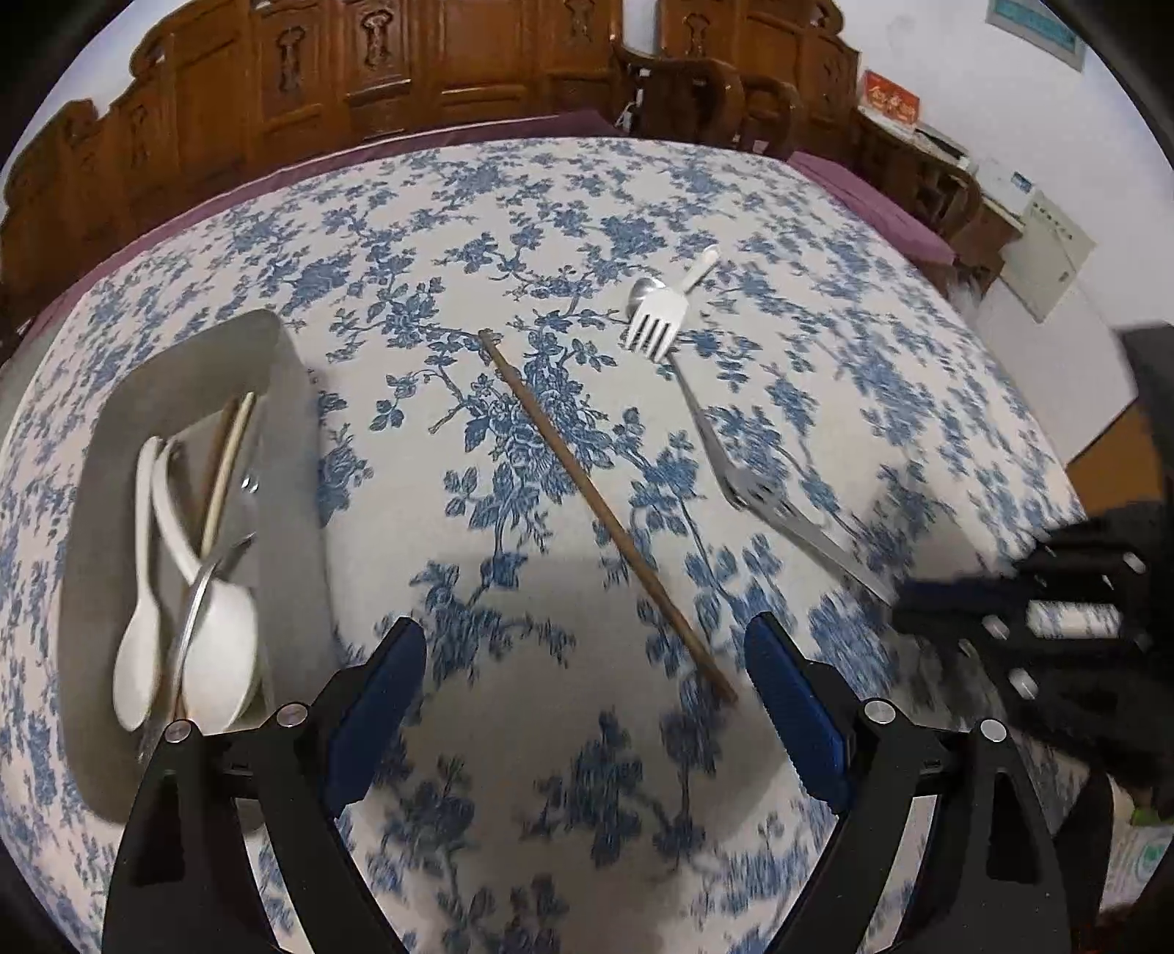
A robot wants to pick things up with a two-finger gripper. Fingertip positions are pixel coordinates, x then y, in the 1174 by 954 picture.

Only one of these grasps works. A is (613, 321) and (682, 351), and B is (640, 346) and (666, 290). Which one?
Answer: A

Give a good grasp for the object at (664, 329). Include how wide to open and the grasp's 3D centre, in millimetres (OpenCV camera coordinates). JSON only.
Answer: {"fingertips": [[604, 307], [703, 336]], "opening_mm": 57, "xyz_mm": [38, -99, 235]}

